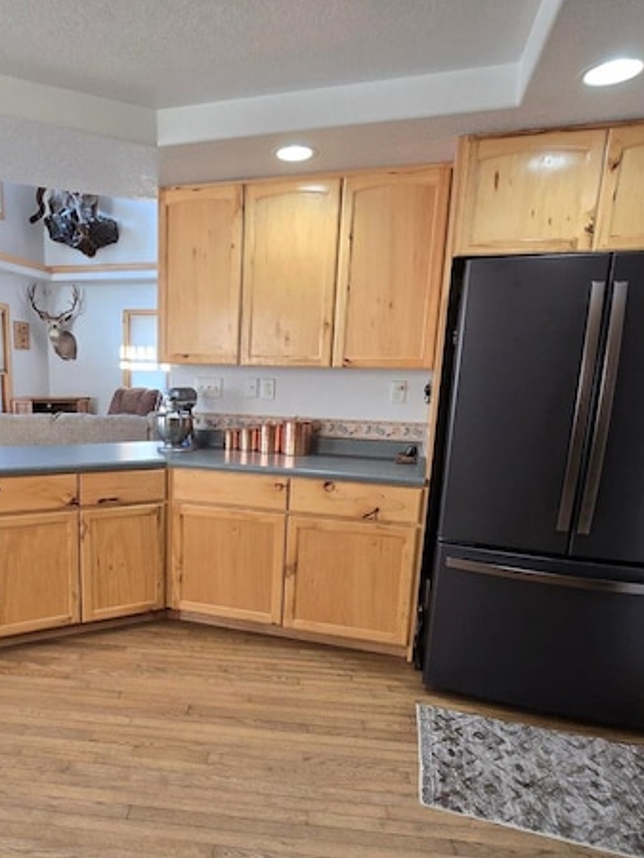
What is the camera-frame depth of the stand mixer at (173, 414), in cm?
304.3
